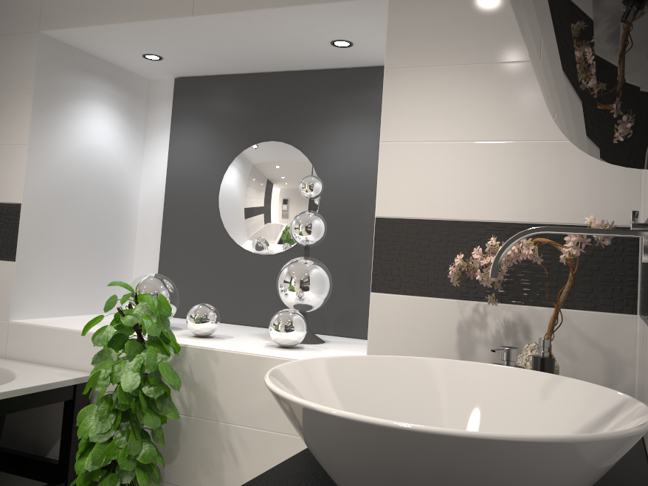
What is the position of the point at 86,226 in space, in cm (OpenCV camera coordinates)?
(-127, -9, 353)

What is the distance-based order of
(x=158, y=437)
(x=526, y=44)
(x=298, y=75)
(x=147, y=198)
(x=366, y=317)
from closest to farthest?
(x=526, y=44)
(x=158, y=437)
(x=366, y=317)
(x=298, y=75)
(x=147, y=198)

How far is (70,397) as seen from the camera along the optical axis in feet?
9.11

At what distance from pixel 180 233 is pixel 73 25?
1.25m

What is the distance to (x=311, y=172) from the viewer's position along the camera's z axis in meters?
3.10

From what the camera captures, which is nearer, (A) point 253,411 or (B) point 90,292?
(A) point 253,411

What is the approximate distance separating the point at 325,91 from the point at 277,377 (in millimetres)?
2607

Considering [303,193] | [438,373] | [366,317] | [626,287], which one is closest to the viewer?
[438,373]

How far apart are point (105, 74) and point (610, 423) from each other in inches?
130

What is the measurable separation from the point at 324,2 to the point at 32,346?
202 centimetres

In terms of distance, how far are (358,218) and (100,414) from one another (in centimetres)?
153

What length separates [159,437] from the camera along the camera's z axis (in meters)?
2.54

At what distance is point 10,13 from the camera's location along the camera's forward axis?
3234 millimetres

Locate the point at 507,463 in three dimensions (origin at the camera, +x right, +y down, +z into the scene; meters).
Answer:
(0.21, 0.25, 0.74)

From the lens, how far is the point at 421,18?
239cm

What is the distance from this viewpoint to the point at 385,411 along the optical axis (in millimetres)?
1178

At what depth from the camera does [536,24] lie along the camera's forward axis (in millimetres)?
790

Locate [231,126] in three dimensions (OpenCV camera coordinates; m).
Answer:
(-0.52, -0.66, 3.65)

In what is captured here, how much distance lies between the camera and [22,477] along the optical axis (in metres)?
3.03

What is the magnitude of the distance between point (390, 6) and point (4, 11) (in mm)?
2049

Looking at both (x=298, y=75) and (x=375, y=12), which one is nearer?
(x=375, y=12)

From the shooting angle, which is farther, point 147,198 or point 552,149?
point 147,198

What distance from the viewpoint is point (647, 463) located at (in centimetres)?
142
